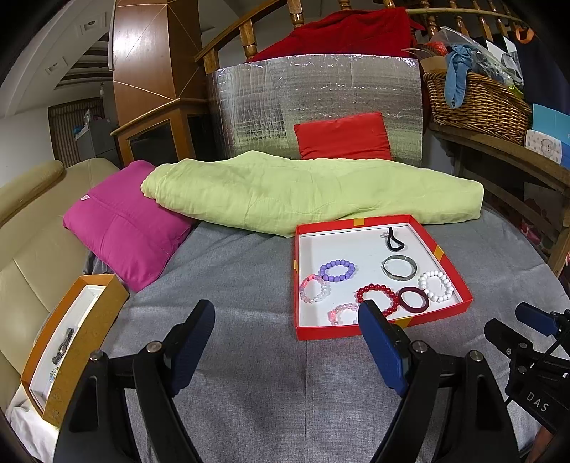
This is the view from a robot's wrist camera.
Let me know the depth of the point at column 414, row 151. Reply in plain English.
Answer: Around 85.6 centimeters.
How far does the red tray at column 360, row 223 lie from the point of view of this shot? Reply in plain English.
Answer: Close to 45.5 centimeters.
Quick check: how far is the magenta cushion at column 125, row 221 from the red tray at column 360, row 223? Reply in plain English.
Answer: About 55.1 centimeters, straight-line.
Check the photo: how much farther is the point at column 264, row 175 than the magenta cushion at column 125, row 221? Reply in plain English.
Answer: That's about 15.3 centimeters.
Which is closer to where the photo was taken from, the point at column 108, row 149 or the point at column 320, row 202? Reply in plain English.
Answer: That would be the point at column 320, row 202.
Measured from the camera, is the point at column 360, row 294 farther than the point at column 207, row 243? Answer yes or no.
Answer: No.
